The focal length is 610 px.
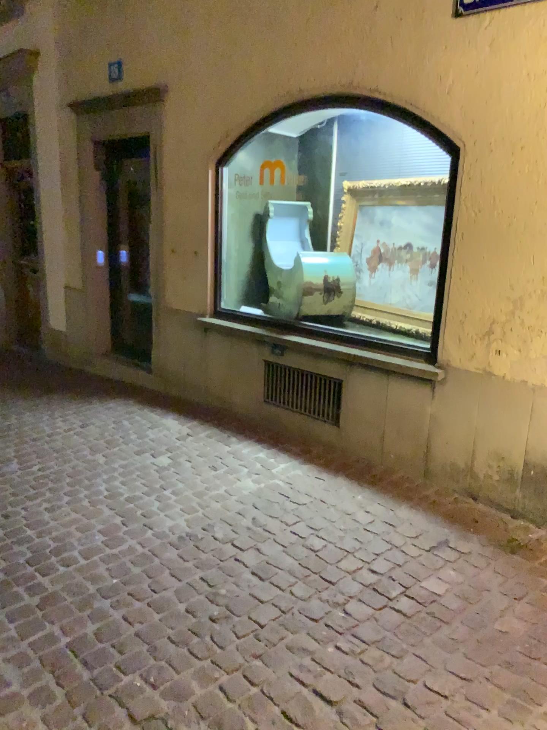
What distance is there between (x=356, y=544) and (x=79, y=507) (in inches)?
54.2

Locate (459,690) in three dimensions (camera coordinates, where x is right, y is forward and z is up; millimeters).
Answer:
(572, 1865, -1022)

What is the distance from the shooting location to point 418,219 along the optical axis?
3521mm

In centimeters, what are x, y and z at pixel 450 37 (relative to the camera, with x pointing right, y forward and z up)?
(87, 296, 156)

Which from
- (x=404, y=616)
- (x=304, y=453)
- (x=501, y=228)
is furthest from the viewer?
(x=304, y=453)

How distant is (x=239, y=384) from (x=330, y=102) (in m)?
1.98

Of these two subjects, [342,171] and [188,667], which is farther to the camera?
[342,171]

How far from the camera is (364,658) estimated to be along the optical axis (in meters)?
1.99

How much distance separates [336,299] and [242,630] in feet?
8.08

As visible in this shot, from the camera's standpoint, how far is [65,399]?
4.85 meters

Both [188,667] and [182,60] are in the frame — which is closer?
[188,667]

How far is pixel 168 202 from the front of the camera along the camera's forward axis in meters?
4.65

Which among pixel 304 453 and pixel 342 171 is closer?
pixel 304 453

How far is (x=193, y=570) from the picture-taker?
2.51 meters

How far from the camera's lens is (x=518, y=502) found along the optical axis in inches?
119

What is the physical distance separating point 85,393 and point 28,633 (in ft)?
9.84

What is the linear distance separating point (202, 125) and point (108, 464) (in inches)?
95.2

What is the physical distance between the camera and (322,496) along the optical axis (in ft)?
10.4

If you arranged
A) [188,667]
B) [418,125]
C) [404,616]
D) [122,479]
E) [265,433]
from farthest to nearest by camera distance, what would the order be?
[265,433]
[122,479]
[418,125]
[404,616]
[188,667]

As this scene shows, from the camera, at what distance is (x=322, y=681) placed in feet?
6.22

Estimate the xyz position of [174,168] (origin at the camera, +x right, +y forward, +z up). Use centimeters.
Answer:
(-74, 454, 141)

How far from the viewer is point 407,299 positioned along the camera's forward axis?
3.93 m

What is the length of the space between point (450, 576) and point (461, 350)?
3.87 feet
